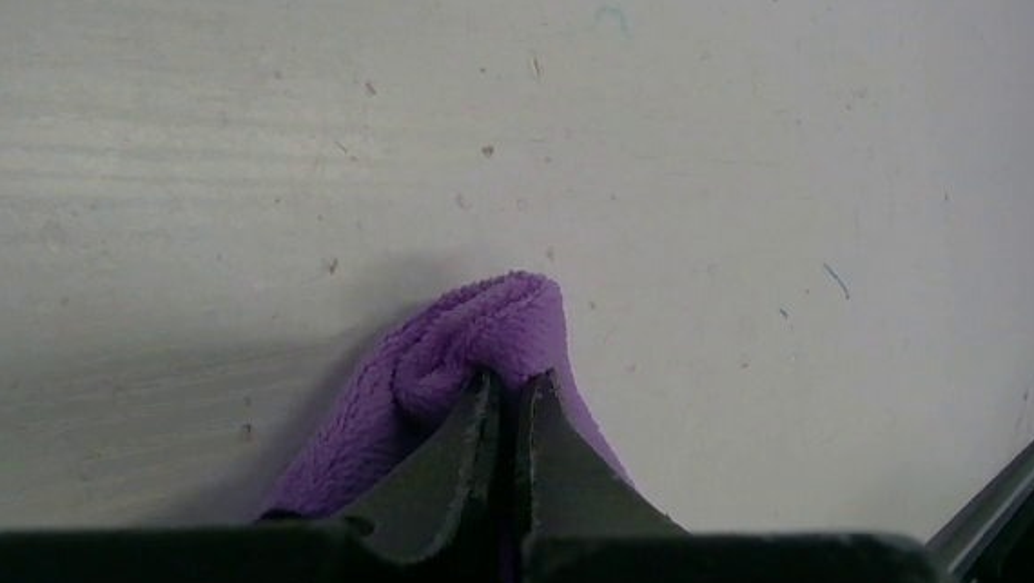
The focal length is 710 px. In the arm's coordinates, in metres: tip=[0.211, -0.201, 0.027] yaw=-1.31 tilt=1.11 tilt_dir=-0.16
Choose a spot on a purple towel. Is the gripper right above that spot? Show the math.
Purple towel: at (501, 322)
Where the gripper would land: (460, 376)
Offset right in the picture ≈ -0.010 m (as if seen from straight overhead; perspective puts the point's pixel right of the landing spot)
Offset up in the picture ≈ 0.012 m
Picture right, in the arm's axes = (cos(yaw), sin(yaw)) = (cos(-1.31), sin(-1.31)) = (0.258, -0.966)
Picture up, in the arm's axes = (-sin(yaw), cos(yaw)) = (0.966, 0.258)
Move = offset right · picture right + offset up · picture up = -0.010 · (0.258, -0.966) + 0.012 · (0.966, 0.258) = (0.009, 0.013) m
Goal = tip + move = (0.211, -0.201) + (0.009, 0.013) = (0.220, -0.188) m
Distance to move = √(0.009² + 0.013²) = 0.016 m
Lined up (within 0.02 m)? 0.016 < 0.02, so yes
